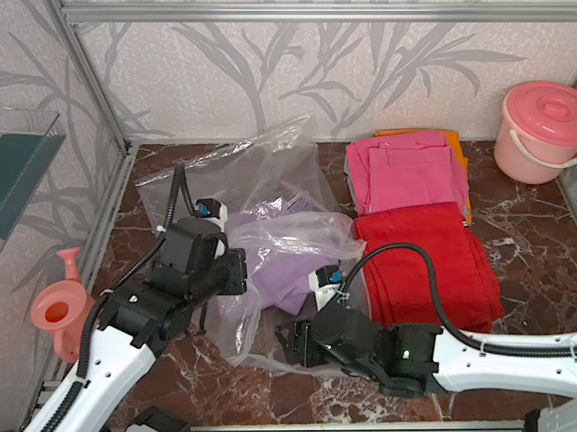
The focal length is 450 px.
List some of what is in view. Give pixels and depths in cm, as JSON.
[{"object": "orange folded trousers", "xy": [458, 150], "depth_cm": 114.6}, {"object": "pink lidded bucket", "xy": [532, 149], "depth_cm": 102.6}]
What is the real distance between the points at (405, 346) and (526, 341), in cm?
14.5
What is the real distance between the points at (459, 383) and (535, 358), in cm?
9.7
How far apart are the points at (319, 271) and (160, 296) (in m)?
0.260
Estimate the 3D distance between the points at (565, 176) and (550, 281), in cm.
37.8
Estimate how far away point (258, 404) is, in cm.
81.3
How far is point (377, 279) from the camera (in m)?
0.877
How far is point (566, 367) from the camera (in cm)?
45.4
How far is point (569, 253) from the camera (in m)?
1.016
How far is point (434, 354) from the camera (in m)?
0.540
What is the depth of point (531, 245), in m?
1.026
